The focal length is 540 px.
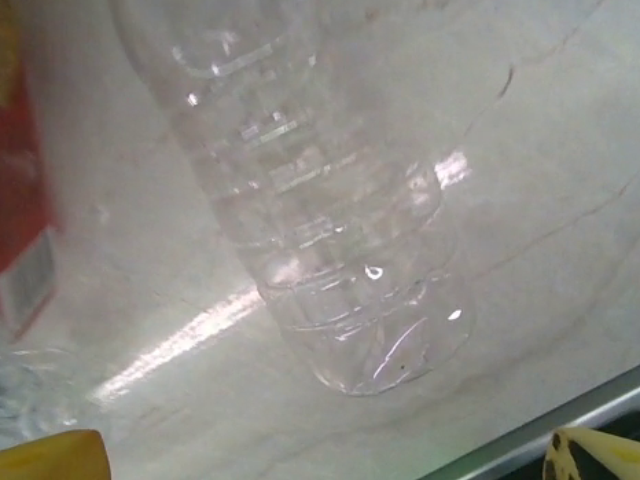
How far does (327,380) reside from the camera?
0.680 ft

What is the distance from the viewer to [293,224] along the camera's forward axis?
17.9 cm

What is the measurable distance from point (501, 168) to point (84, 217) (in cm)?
13.6

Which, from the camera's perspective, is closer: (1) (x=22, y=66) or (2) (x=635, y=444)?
(2) (x=635, y=444)

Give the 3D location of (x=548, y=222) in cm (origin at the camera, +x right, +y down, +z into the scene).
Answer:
(7.9, -0.6, 18.6)

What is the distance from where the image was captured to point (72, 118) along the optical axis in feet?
0.523

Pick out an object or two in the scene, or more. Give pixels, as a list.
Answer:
- clear ribbed bottle [311,197]

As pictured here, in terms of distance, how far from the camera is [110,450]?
0.214m

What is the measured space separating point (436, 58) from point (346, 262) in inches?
2.80

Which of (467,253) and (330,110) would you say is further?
(467,253)

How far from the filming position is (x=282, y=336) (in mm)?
197

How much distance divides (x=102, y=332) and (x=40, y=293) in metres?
0.042

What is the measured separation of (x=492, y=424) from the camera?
0.224 m

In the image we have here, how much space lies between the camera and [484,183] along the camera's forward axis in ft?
0.586

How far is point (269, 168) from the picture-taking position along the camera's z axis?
0.171 meters

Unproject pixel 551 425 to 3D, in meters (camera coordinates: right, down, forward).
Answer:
(0.098, 0.079, 0.226)

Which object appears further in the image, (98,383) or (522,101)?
(98,383)

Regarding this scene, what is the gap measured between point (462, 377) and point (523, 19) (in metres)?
0.130
